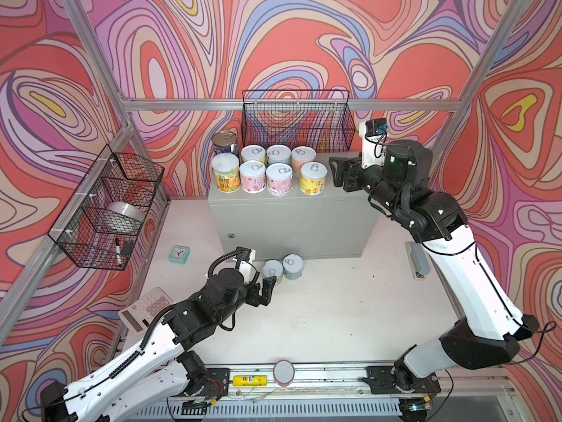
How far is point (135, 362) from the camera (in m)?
0.447
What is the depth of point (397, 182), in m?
0.442
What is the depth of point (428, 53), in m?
0.824
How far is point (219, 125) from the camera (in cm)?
100.1
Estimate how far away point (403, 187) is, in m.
0.431
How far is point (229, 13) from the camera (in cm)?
75.2
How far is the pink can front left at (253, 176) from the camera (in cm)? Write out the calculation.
True size ≈ 9.7 cm
Edges: (253, 159), (253, 192)
Size in the image = 192 - 159 = 33 px
Focal length ≈ 260 px
Depth = focal length * true size / size in the image = 260 * 9.7 / 33 = 76.4 cm
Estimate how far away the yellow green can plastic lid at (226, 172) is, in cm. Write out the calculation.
True size ≈ 11.7 cm
Edges: (224, 151), (228, 193)
Size in the image = sqrt((228 - 224)^2 + (193 - 151)^2) = 42 px
Depth = focal length * true size / size in the image = 260 * 11.7 / 42 = 72.4 cm
